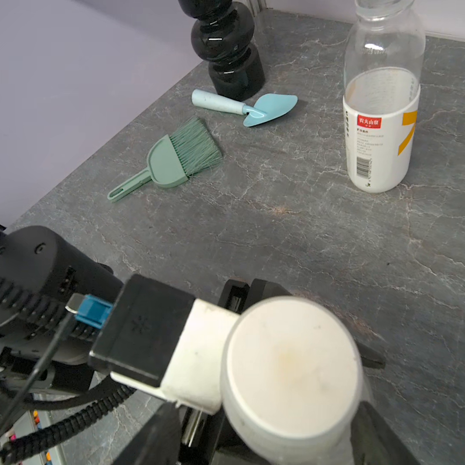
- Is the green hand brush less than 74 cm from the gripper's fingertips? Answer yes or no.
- Yes
